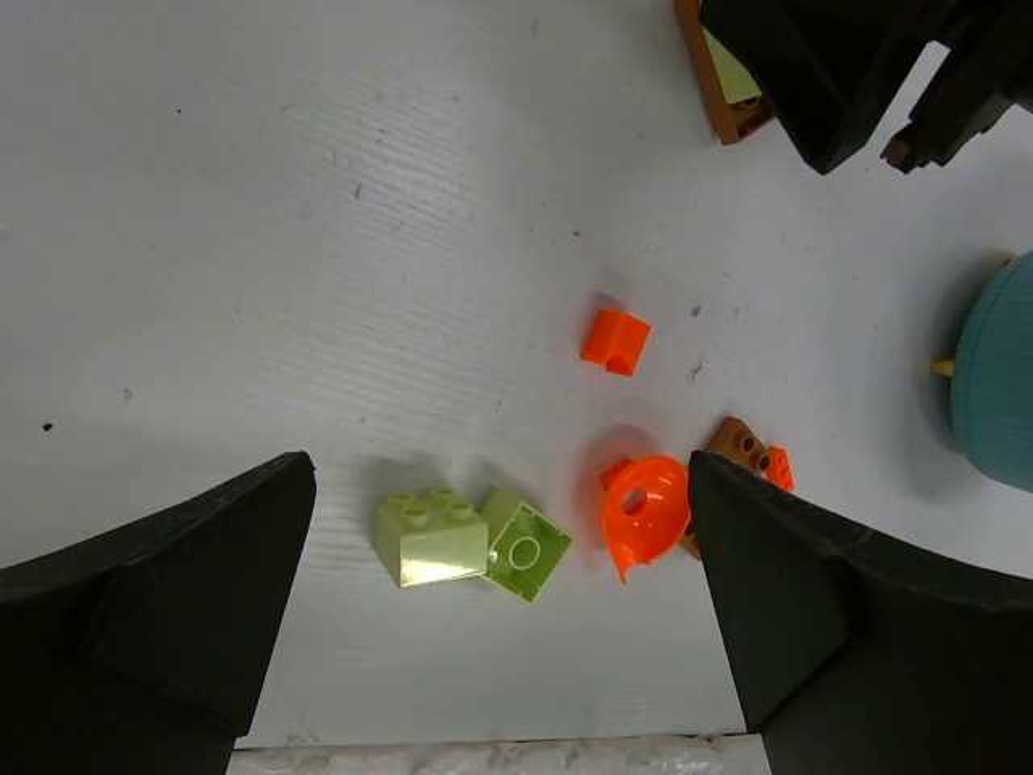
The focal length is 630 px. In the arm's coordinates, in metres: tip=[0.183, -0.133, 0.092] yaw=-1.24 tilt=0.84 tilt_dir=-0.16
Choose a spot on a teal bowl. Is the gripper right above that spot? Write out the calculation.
Teal bowl: pixel (991, 386)
Going straight down, the gripper lands at: (393, 407)
Offset right in the picture ≈ 0.313 m
Offset up in the picture ≈ -0.011 m (as if seen from straight overhead; perspective puts the point's pixel above the landing spot)
Picture right, in the arm's axes = (cos(yaw), sin(yaw)) = (cos(-1.24), sin(-1.24)) = (0.325, -0.946)
Picture up, in the arm's axes = (-sin(yaw), cos(yaw)) = (0.946, 0.325)
Move = offset right × picture right + offset up × picture up = 0.313 × (0.325, -0.946) + (-0.011) × (0.946, 0.325) = (0.091, -0.300) m
New position = tip + move = (0.183, -0.133) + (0.091, -0.300) = (0.274, -0.433) m
Length of the move = √(0.091² + (-0.300)²) = 0.313 m
Lined up (within 0.02 m)? 0.313 ≥ 0.02, so no
